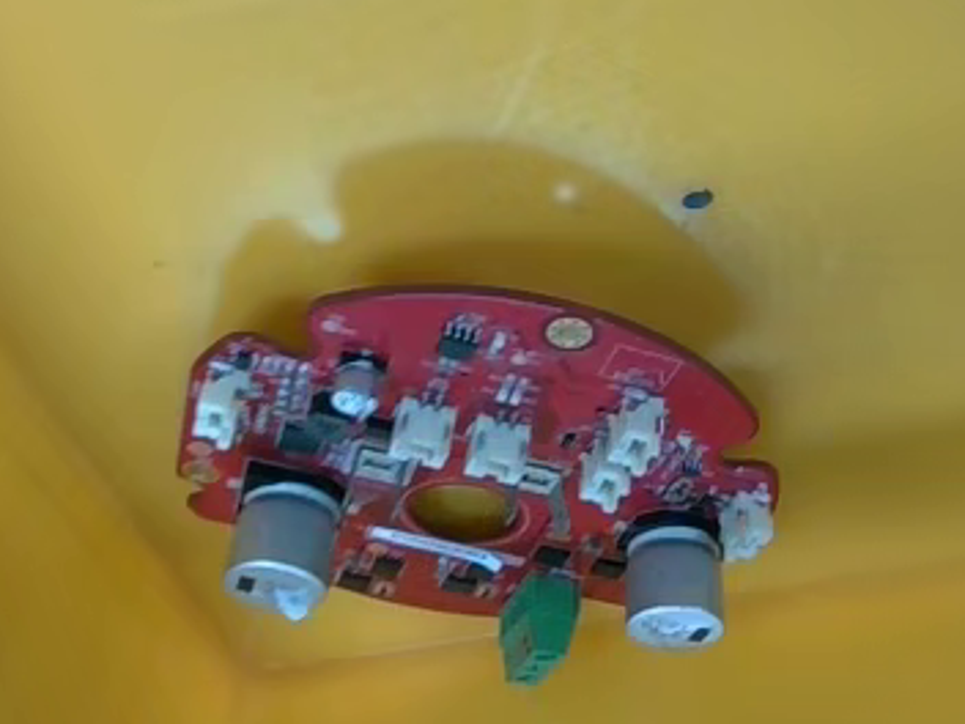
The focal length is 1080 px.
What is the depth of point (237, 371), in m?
0.150
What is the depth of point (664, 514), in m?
0.173
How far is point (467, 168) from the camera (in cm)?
14.2
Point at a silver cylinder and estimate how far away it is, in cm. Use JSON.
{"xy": [670, 588], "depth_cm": 16.8}
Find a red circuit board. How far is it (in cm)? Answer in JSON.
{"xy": [571, 379], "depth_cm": 15.0}
